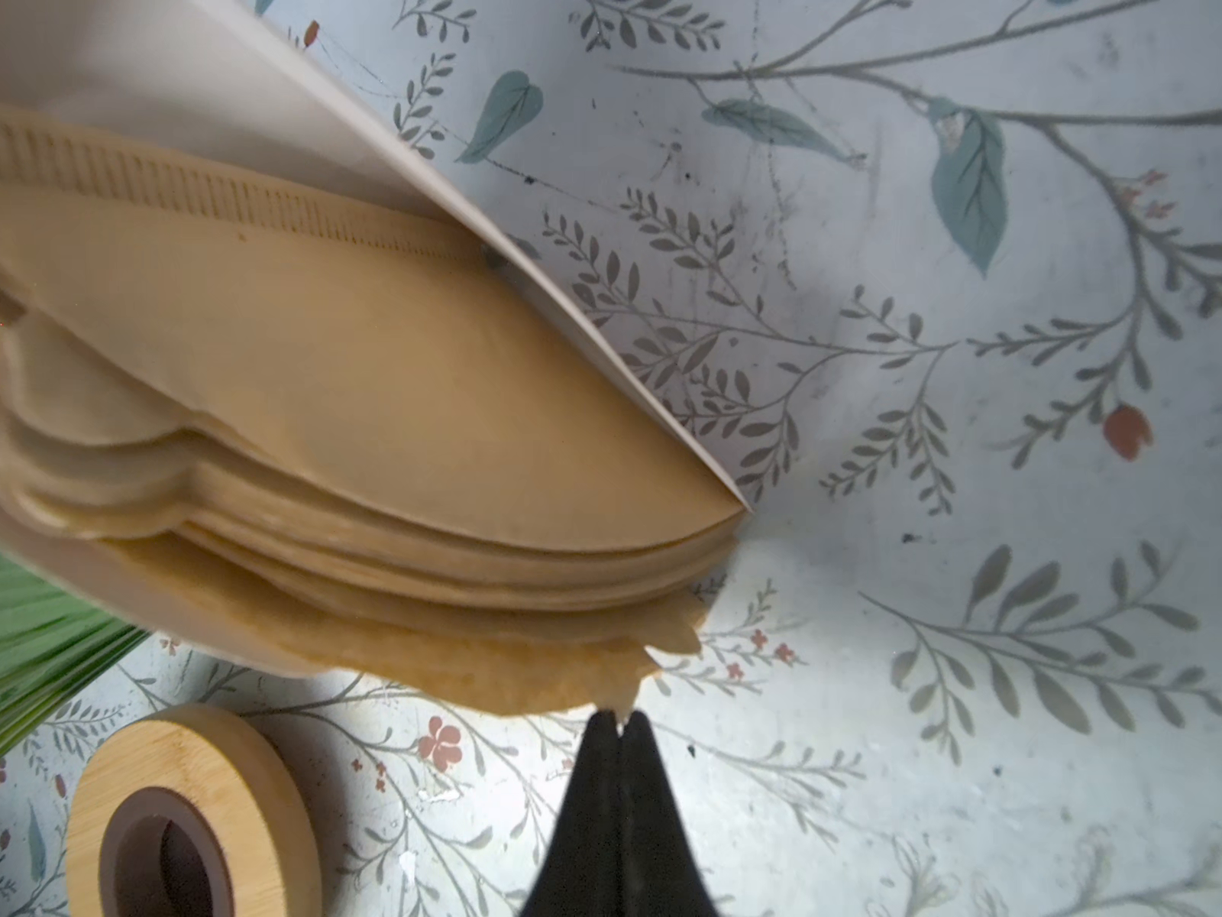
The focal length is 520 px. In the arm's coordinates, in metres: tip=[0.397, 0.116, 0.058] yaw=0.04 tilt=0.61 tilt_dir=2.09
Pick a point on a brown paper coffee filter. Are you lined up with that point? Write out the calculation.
Brown paper coffee filter: pixel (359, 412)
Going straight down, the gripper lands at: (668, 660)
Offset right in the picture ≈ -0.031 m
Offset up in the picture ≈ 0.054 m
Picture right, in the arm's axes = (cos(yaw), sin(yaw)) = (cos(0.04), sin(0.04)) = (0.999, 0.040)
Picture up, in the arm's axes = (-sin(yaw), cos(yaw)) = (-0.040, 0.999)
Move = offset right · picture right + offset up · picture up = -0.031 · (0.999, 0.040) + 0.054 · (-0.040, 0.999) = (-0.033, 0.053) m
Goal = tip + move = (0.397, 0.116) + (-0.033, 0.053) = (0.364, 0.169) m
Length of the move = √((-0.033)² + 0.053²) = 0.062 m
Lined up (within 0.02 m)? 0.062 ≥ 0.02, so no
